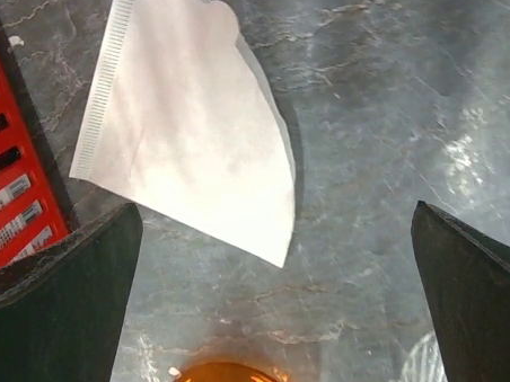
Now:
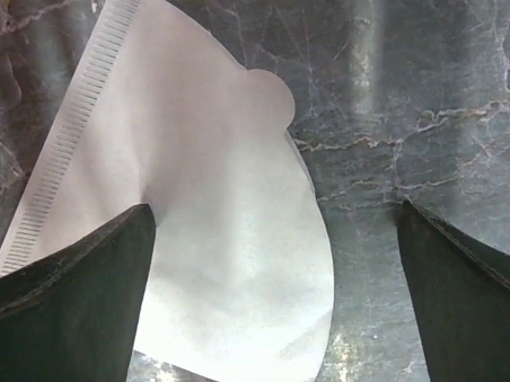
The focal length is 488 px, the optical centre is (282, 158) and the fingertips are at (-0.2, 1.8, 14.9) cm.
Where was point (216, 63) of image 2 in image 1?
[189, 0]
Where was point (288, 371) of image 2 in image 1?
[269, 228]
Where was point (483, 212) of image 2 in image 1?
[382, 84]
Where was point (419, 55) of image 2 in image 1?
out of view
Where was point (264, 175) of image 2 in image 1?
[228, 78]
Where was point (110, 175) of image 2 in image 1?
[137, 85]
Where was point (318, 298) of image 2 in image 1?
[282, 176]
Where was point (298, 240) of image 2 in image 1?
[259, 130]
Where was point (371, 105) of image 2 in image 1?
[285, 10]
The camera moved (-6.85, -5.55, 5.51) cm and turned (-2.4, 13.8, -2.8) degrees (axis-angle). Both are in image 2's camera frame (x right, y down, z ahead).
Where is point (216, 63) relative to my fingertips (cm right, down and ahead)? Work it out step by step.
In image 1: (189, 0)
Lens distortion: small
With the camera's turn undone = (189, 0) rotated by (2.4, -13.8, 2.8) degrees = (66, -44)
Disparity in x = 66 - 216 = -150 px
Pixels from centre = 66 - 282 = -216 px
Depth = (focal length * move right - pixels from centre * move ahead) / disparity = (488 * (-6.85) - (-216) * 5.51) / (-150) = (-3342.8 - (-1190.16)) / (-150) = -2152.64 / (-150) = 14.4 cm
Right of the camera = (x - centre x) * depth / focal length = (216 - 282) * 14.4 / 488 = -1.9 cm
Down from the camera = (y - centre y) * depth / focal length = (63 - 158) * 14.4 / 488 = -2.8 cm
Offset = (right, down, depth) - fingertips = (-1.9, -2.8, 14.4) - (-0.2, 1.8, 14.9) = (-1.7, -4.6, -0.5) cm
Would the fingertips close on that exact spot? no
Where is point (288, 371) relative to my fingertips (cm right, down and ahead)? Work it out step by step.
In image 1: (269, 228)
Lens distortion: small
With the camera's turn undone = (269, 228) rotated by (2.4, -13.8, 2.8) degrees = (146, 206)
Disparity in y = 206 - 371 = -165 px
Pixels from centre = 206 - 158 = 48 px
Depth = (focal length * move down - pixels from centre * move ahead) / disparity = (488 * (-5.55) - 48 * 5.51) / (-165) = (-2708.4 - 264.48) / (-165) = -2972.88 / (-165) = 18.0 cm
Right of the camera = (x - centre x) * depth / focal length = (288 - 282) * 18.0 / 488 = 0.2 cm
Down from the camera = (y - centre y) * depth / focal length = (371 - 158) * 18.0 / 488 = 7.9 cm
Offset = (right, down, depth) - fingertips = (0.2, 7.9, 18.0) - (-0.2, 1.8, 14.9) = (0.4, 6.1, 3.1) cm
Would the fingertips close on that exact spot? no
